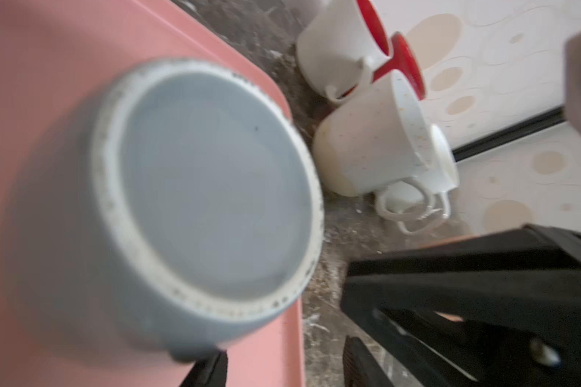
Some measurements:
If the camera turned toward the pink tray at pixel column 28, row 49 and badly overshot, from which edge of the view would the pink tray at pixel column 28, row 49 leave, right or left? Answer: right
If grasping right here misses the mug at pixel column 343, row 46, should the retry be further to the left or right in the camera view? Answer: right
